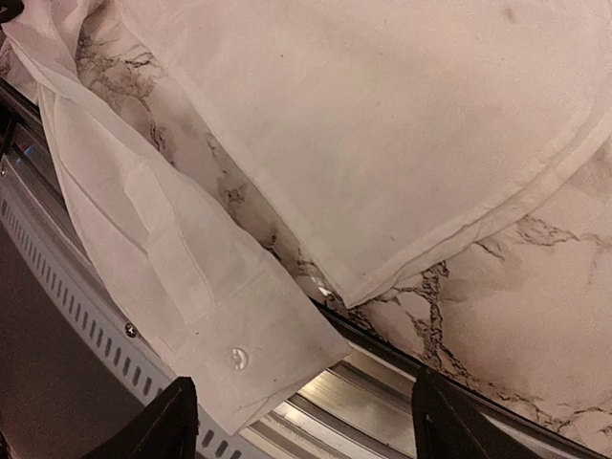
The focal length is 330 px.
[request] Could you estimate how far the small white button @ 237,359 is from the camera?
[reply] About 15.7 centimeters
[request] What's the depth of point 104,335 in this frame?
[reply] About 20.3 centimeters
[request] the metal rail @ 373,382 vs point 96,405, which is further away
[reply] Point 96,405
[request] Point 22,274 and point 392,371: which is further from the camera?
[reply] Point 22,274
